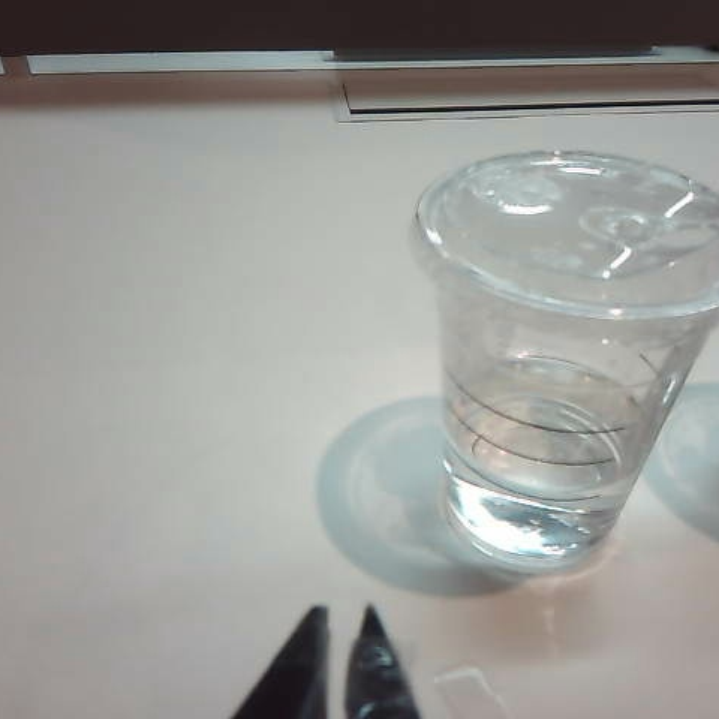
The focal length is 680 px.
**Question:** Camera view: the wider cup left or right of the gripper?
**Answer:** The answer is right.

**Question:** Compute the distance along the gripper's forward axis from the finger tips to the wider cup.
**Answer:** The wider cup: 90 mm.

